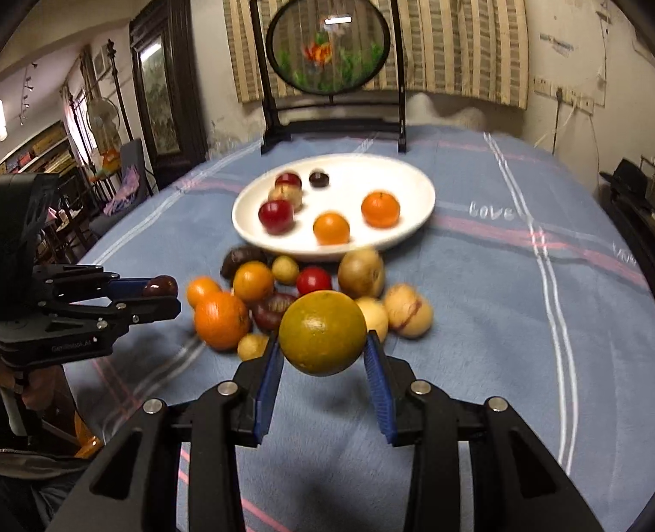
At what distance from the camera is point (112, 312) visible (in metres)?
0.119

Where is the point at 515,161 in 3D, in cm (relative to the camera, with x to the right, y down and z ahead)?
(39.6, -22.2, 41.9)

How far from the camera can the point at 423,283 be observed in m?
0.230

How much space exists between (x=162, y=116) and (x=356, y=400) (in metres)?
1.945

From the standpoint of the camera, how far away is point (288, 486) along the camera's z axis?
0.371ft

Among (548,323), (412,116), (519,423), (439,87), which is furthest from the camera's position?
(412,116)

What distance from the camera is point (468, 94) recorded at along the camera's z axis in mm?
825

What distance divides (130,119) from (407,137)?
7.042 feet

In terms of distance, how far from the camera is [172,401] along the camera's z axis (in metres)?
0.158

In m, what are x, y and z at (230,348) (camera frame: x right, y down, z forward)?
(-0.080, 0.068, 0.201)

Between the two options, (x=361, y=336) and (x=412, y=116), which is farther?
(x=412, y=116)

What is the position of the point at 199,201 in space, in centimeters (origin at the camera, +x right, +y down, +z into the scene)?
(-22.9, -11.6, 42.6)

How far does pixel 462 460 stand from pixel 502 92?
1.179 meters

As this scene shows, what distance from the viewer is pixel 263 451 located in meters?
0.133

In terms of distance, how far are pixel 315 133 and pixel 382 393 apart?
0.664 metres

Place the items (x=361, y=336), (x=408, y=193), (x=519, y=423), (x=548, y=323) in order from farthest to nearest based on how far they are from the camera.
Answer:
1. (x=408, y=193)
2. (x=548, y=323)
3. (x=361, y=336)
4. (x=519, y=423)

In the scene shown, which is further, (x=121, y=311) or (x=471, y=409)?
(x=121, y=311)

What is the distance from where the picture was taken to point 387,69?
84.9cm

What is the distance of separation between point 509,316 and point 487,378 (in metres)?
0.067

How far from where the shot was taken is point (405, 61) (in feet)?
2.779

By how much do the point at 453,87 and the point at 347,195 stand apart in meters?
0.925

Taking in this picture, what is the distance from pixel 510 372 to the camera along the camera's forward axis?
0.149m
